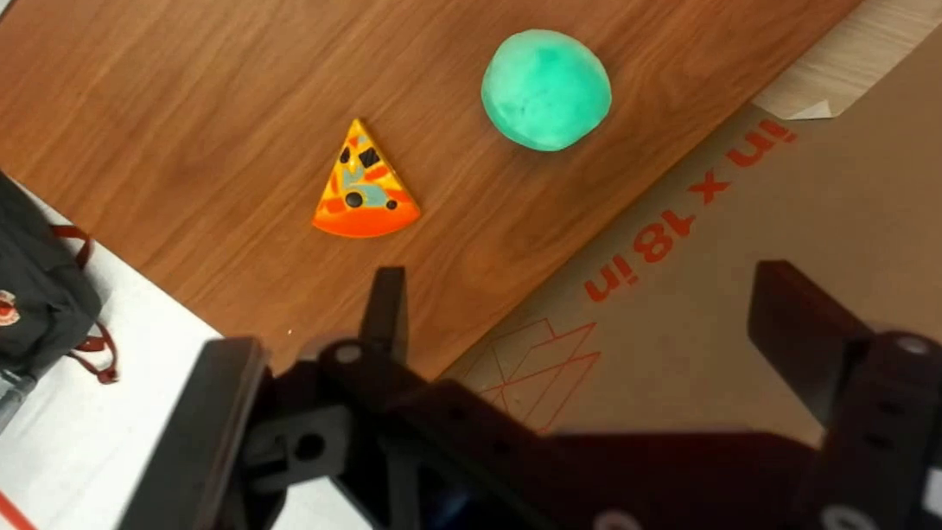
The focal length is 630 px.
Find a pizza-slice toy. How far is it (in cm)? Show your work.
Position in the image: (366, 208)
Opposite edges: (314, 216), (390, 166)
Size in pixels = sqrt((390 - 314)^2 + (216 - 166)^2) = 91 px
Actual size ≈ 5.7 cm
Depth = focal length * actual size / size in pixels = 630 * 5.7 / 91 = 39.5 cm
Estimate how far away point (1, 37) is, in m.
0.366
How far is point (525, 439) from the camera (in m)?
0.086
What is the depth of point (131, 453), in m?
1.419
